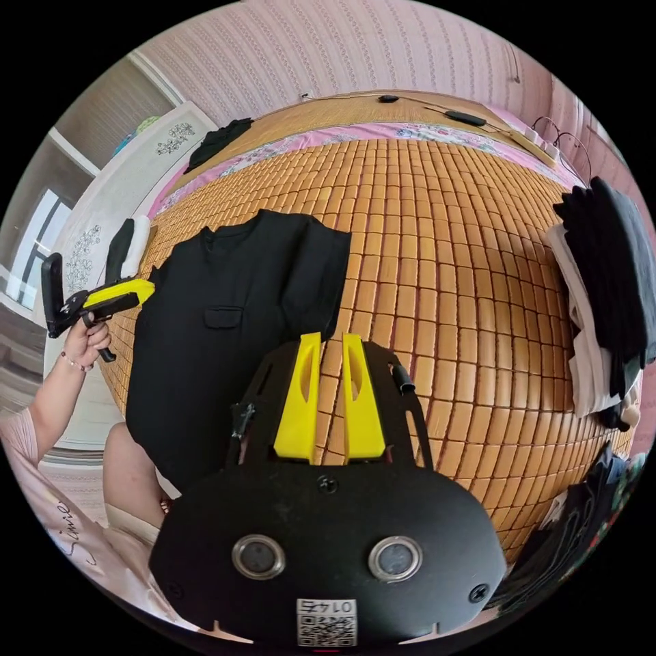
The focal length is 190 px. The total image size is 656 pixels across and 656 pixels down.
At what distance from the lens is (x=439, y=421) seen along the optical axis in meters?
0.140

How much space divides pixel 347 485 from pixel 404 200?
0.299 m

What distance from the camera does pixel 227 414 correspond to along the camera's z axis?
0.197m

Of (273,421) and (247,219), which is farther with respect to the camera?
(247,219)

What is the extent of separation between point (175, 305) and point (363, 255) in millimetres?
326

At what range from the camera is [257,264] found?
0.802ft

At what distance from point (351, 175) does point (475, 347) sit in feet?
1.016

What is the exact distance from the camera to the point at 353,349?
100 mm

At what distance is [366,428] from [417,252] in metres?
0.198

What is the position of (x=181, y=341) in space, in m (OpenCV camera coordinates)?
(-0.233, 0.009, 0.248)

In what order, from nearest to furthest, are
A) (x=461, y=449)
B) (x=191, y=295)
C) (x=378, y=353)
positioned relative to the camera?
(x=378, y=353) → (x=461, y=449) → (x=191, y=295)

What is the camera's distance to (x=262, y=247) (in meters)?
0.251

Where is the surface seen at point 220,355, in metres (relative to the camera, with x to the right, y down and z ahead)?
(-0.138, 0.026, 0.218)

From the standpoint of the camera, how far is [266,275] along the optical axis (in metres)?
0.233

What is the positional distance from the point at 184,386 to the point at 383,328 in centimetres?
27.3

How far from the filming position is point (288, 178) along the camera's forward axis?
30.0 cm

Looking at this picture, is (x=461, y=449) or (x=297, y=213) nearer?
(x=461, y=449)

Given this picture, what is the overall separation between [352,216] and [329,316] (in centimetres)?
14.8

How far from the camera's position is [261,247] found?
252 mm

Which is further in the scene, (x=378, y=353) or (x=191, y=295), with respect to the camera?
(x=191, y=295)

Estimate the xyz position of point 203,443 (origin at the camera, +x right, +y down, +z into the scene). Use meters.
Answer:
(-0.160, 0.138, 0.190)

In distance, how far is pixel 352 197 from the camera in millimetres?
237

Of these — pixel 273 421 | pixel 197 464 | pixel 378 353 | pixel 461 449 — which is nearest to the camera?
pixel 273 421
